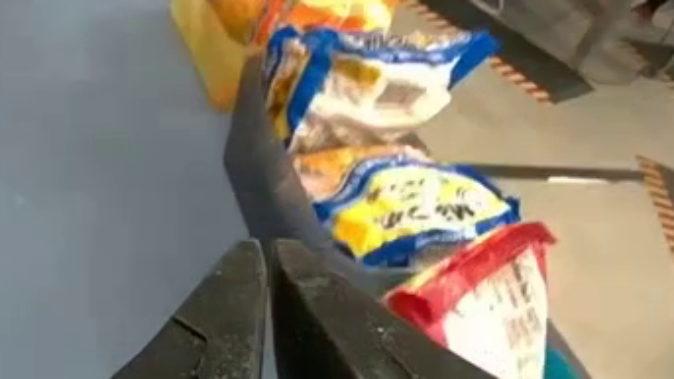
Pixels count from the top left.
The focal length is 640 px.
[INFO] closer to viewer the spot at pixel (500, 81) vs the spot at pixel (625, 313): The spot at pixel (625, 313).
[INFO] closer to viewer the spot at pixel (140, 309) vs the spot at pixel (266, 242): The spot at pixel (140, 309).
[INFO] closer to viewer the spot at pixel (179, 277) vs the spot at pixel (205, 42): The spot at pixel (179, 277).
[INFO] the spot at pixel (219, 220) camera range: 0.421 metres.
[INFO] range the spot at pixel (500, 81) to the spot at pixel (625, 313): 1.158 metres.
